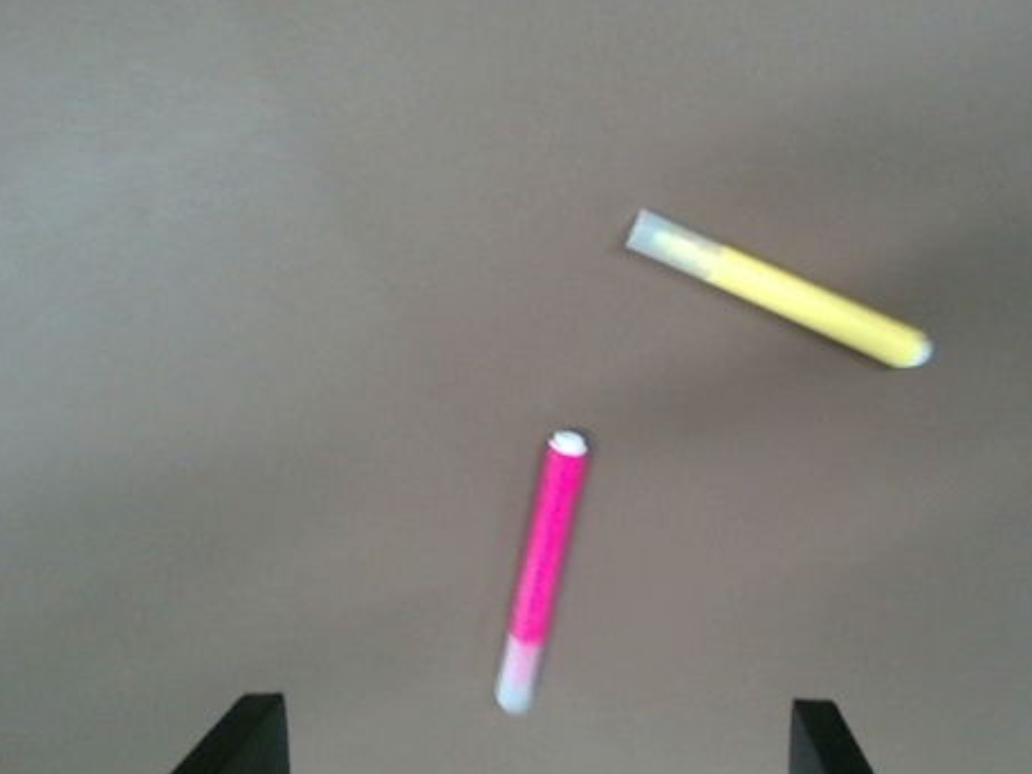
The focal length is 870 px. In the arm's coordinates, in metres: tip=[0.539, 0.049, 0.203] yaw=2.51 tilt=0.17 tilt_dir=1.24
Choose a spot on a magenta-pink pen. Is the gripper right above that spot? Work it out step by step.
Magenta-pink pen: pixel (566, 449)
Going straight down, the gripper lands at: (547, 415)
Gap right in the image ≈ 0.008 m
Gap up in the image ≈ -0.013 m
Image right, in the arm's axes = (cos(yaw), sin(yaw)) = (cos(2.51), sin(2.51)) = (-0.807, 0.590)
Image up, in the arm's axes = (-sin(yaw), cos(yaw)) = (-0.590, -0.807)
Move = gap right * image right + gap up * image up = 0.008 * (-0.807, 0.590) + (-0.013) * (-0.590, -0.807) = (0.001, 0.015) m
New position = tip + move = (0.539, 0.049) + (0.001, 0.015) = (0.540, 0.064) m
Distance to move = sqrt(0.001^2 + 0.015^2) = 0.015 m
Lined up (within 0.02 m)? 0.015 < 0.02, so yes
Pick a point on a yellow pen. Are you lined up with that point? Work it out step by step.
Yellow pen: pixel (900, 346)
Going straight down, the gripper lands at: (547, 415)
Gap right in the image ≈ 0.143 m
Gap up in the image ≈ 0.028 m
Image right, in the arm's axes = (cos(yaw), sin(yaw)) = (cos(2.51), sin(2.51)) = (-0.807, 0.590)
Image up, in the arm's axes = (-sin(yaw), cos(yaw)) = (-0.590, -0.807)
Move = gap right * image right + gap up * image up = 0.143 * (-0.807, 0.590) + 0.028 * (-0.590, -0.807) = (-0.132, 0.062) m
New position = tip + move = (0.539, 0.049) + (-0.132, 0.062) = (0.407, 0.111) m
Distance to move = sqrt((-0.132)^2 + 0.062^2) = 0.146 m
Lined up (within 0.02 m)? 0.146 >= 0.02, so no
